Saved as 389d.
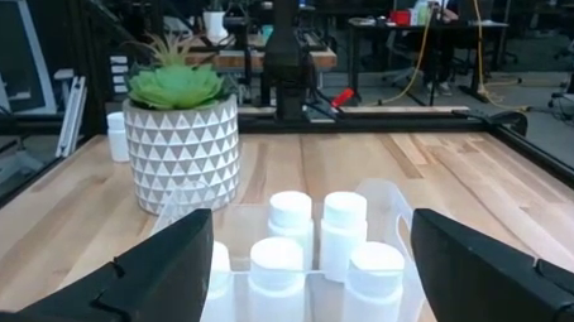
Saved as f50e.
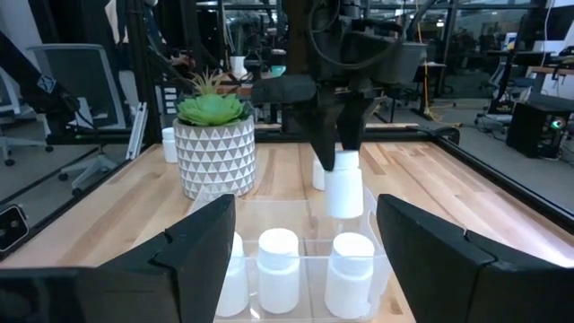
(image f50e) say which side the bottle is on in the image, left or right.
left
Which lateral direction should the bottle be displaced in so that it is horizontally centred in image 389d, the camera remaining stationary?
left
